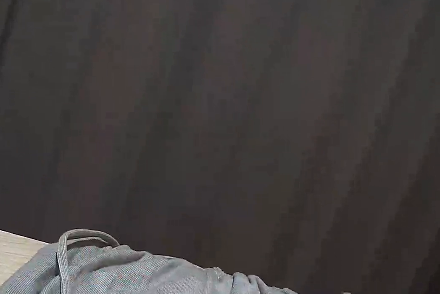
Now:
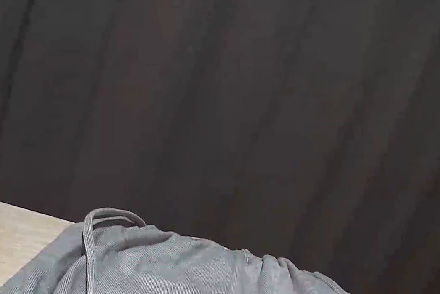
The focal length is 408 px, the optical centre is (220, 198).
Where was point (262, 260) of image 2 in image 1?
[233, 277]
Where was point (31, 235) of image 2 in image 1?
[6, 256]
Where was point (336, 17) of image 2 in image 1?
[307, 42]
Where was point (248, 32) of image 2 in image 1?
[222, 56]
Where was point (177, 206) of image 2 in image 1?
[153, 225]
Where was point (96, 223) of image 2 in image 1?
[70, 243]
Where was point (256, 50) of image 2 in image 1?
[229, 73]
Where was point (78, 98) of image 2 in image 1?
[54, 119]
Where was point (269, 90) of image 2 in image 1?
[242, 112]
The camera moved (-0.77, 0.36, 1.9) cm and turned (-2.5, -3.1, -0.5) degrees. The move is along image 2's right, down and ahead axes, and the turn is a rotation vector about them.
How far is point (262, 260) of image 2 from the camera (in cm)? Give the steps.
In image 1: (233, 277)
Lens distortion: small
Without the rotation = (233, 277) rotated by (2.5, 3.1, 0.5) degrees = (254, 259)
Parallax in x = 254 - 262 = -8 px, too small to triangulate
Depth ≈ 50.0 cm
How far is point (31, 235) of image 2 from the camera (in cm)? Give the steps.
In image 1: (6, 256)
Lens distortion: too large to triangulate
Depth ≈ 39.4 cm
